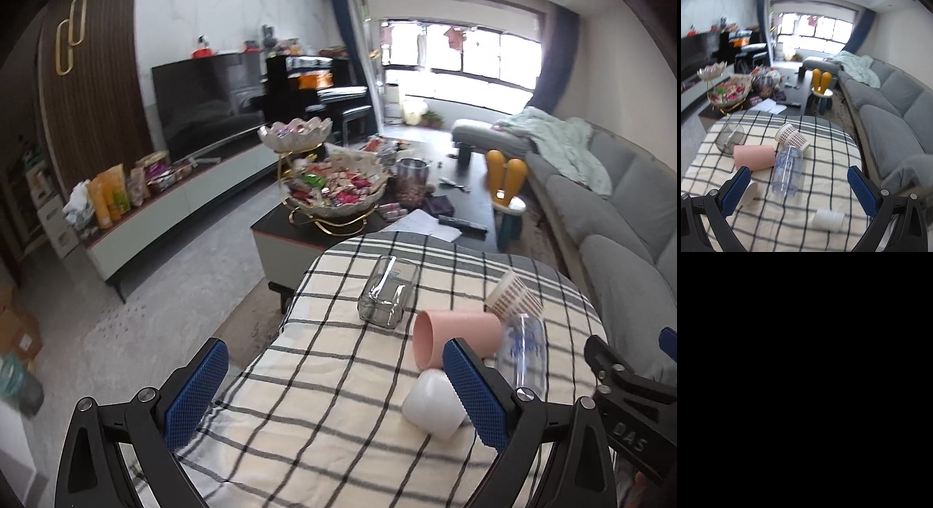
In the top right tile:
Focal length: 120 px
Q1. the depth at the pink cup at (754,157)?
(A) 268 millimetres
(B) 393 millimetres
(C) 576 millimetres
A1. A

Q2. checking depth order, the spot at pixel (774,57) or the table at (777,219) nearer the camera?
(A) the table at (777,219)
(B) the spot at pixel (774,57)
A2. A

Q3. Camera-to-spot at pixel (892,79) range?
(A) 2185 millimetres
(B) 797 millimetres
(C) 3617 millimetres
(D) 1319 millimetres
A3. D

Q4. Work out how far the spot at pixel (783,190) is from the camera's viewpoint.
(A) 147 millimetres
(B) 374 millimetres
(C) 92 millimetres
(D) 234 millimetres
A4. D

